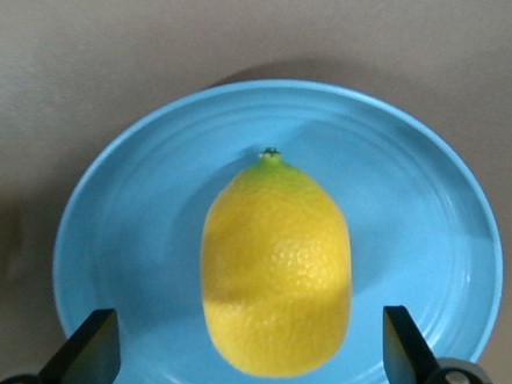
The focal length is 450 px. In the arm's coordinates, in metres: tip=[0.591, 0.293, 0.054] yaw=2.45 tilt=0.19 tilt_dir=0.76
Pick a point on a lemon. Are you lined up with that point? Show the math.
Lemon: pixel (275, 268)
Where the gripper would land: (252, 313)
Offset right in the image ~ 0.009 m
Offset up in the image ~ 0.018 m
Image right, in the arm's axes = (cos(yaw), sin(yaw)) = (cos(2.45), sin(2.45)) = (-0.770, 0.638)
Image up, in the arm's axes = (-sin(yaw), cos(yaw)) = (-0.638, -0.770)
Move = offset right * image right + offset up * image up = 0.009 * (-0.770, 0.638) + 0.018 * (-0.638, -0.770) = (-0.018, -0.008) m
Goal = tip + move = (0.591, 0.293) + (-0.018, -0.008) = (0.573, 0.285) m
Length of the move = sqrt((-0.018)**2 + (-0.008)**2) = 0.01970 m
Lined up (within 0.02 m)? 0.01970 < 0.02, so yes
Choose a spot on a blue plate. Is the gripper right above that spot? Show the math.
Blue plate: pixel (430, 219)
Where the gripper would land: (252, 313)
Offset right in the image ~ 0.078 m
Offset up in the image ~ 0.013 m
Image right, in the arm's axes = (cos(yaw), sin(yaw)) = (cos(2.45), sin(2.45)) = (-0.770, 0.638)
Image up, in the arm's axes = (-sin(yaw), cos(yaw)) = (-0.638, -0.770)
Move = offset right * image right + offset up * image up = 0.078 * (-0.770, 0.638) + 0.013 * (-0.638, -0.770) = (-0.068, 0.040) m
Goal = tip + move = (0.591, 0.293) + (-0.068, 0.040) = (0.523, 0.333) m
Length of the move = sqrt((-0.068)**2 + 0.040**2) = 0.079 m
Lined up (within 0.02 m)? 0.079 >= 0.02, so no
